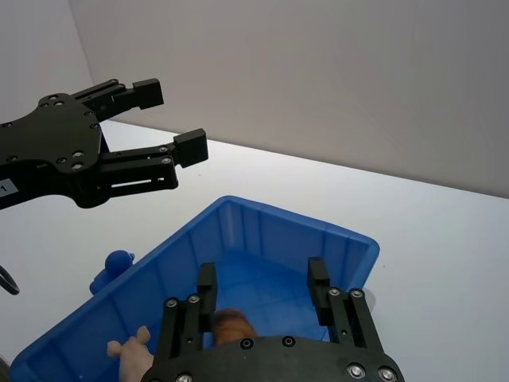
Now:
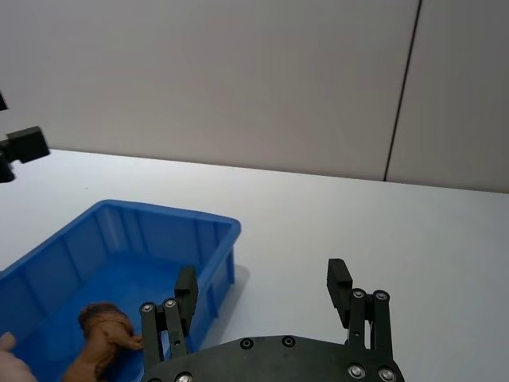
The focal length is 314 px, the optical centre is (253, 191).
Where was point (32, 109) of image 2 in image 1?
hidden
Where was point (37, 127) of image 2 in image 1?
[200, 128]
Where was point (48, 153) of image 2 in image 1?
[205, 157]
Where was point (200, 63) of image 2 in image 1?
[330, 52]
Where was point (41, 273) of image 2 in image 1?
[169, 265]
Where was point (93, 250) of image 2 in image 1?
[212, 245]
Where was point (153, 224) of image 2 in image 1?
[275, 229]
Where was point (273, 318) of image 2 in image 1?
[408, 362]
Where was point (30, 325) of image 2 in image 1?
[156, 314]
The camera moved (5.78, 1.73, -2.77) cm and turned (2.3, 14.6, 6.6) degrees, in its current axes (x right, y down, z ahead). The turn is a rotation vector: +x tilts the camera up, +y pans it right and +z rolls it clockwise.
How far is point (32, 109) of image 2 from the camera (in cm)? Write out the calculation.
Match in image 1: hidden, so can't triangulate
Estimated depth ~ 64.3 cm
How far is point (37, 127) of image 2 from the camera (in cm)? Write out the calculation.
Match in image 1: (200, 128)
Lens distortion: small
With the camera's turn undone = (200, 128) rotated by (-2.3, -14.6, -6.6) degrees = (106, 148)
Parallax in x = 106 - 37 = 69 px
Pixels from centre = 106 - 253 = -147 px
Depth = (focal length * move right - pixels from centre * move ahead) / parallax = (314 * 5.78 - (-147) * (-2.77)) / 69 = (1814.92 - 407.19) / 69 = 1407.73 / 69 = 20.4 cm
